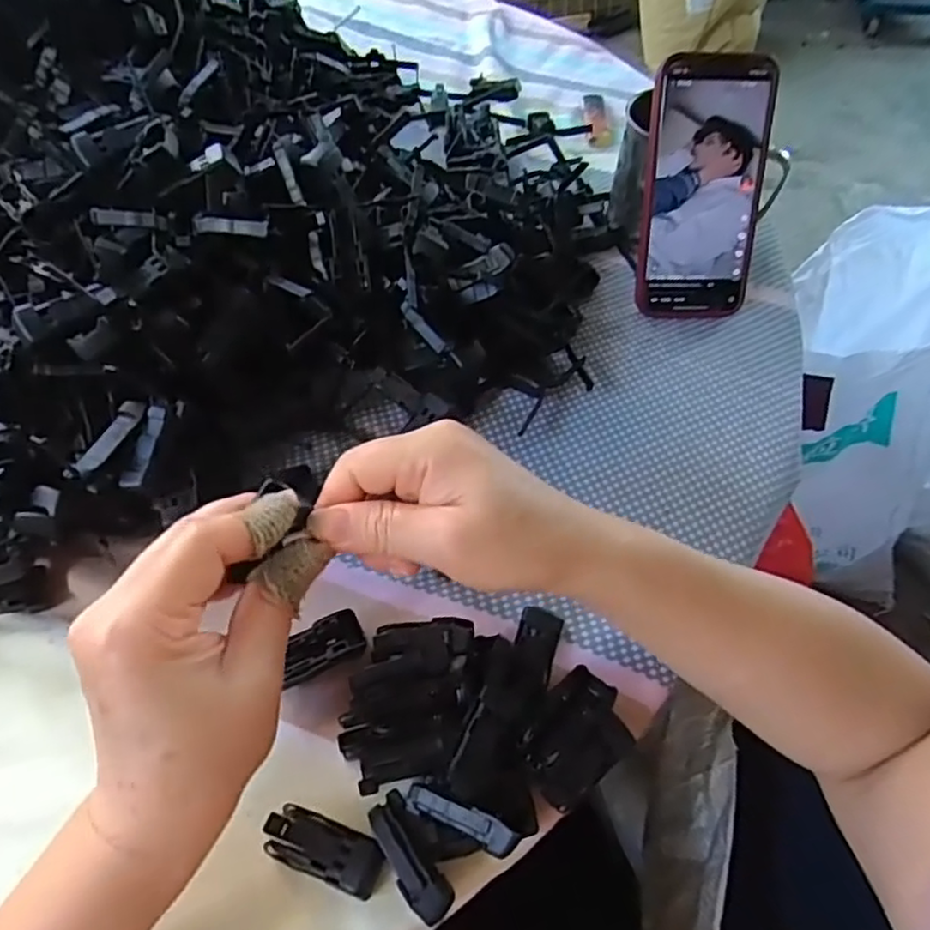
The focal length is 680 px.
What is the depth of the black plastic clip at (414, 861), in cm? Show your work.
Edges: (376, 805), (440, 920)
Actual span across the line of sight ≈ 5.1 cm
Apparent span = √((440 - 376)² + (920 - 805)²) = 132 px
Distance = focal length · actual span / apparent span = 680 · 5.1 / 132 = 26.3 cm
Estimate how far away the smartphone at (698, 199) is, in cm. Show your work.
Edges: (717, 53), (697, 316)
Actual span across the line of sight ≈ 17.4 cm
Apparent span = √((717 - 697)² + (316 - 53)²) = 264 px
Distance = focal length · actual span / apparent span = 680 · 17.4 / 264 = 44.8 cm
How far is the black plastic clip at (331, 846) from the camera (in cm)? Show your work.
Edges: (265, 822), (380, 874)
Actual span across the line of sight ≈ 5.0 cm
Apparent span = √((380 - 265)² + (874 - 822)²) = 126 px
Distance = focal length · actual span / apparent span = 680 · 5.0 / 126 = 27.0 cm
